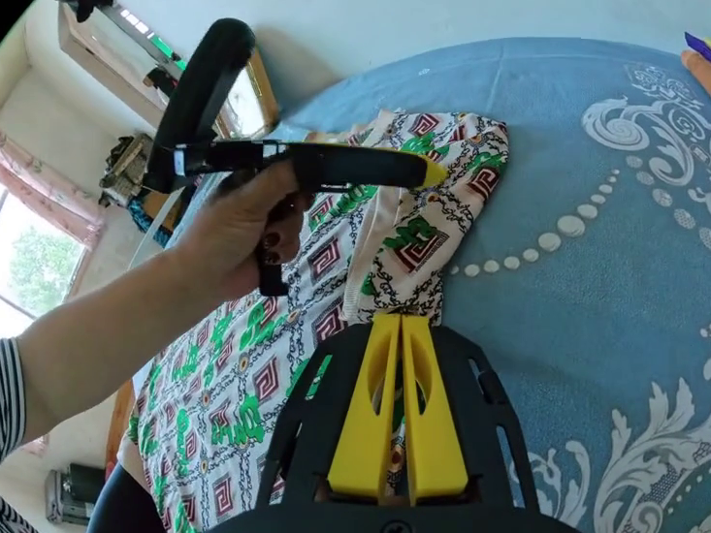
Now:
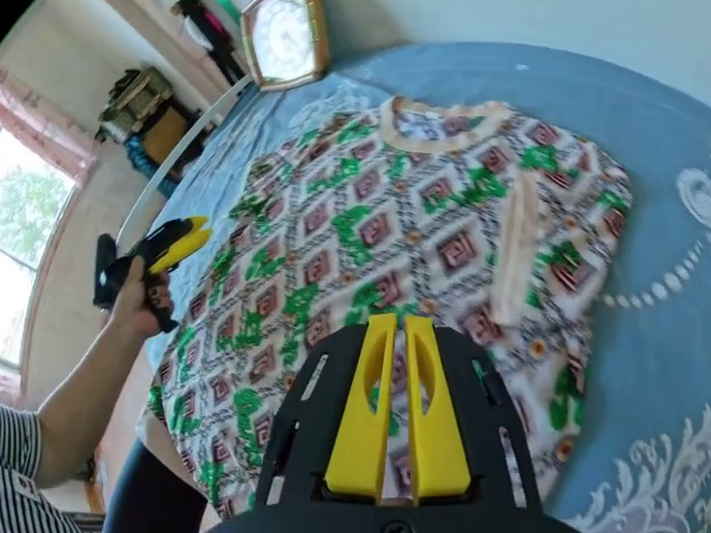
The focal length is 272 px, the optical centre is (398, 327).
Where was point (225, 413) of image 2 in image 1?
[171, 432]
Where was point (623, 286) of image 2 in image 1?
[491, 249]
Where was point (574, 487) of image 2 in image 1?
hidden
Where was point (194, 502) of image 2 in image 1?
[157, 517]
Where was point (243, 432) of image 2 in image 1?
[179, 447]
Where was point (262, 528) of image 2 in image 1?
on the gripper
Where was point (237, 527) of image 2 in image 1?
on the gripper
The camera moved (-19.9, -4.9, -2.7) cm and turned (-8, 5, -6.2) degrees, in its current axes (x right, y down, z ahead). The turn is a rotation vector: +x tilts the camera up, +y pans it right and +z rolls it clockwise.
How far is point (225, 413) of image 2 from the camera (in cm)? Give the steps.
Match in image 1: (171, 432)
Lens distortion: too large to triangulate
Estimated depth ≈ 41.3 cm
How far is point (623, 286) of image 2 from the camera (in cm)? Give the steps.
Match in image 1: (491, 249)
Lens distortion: too large to triangulate
Estimated depth ≈ 26.5 cm
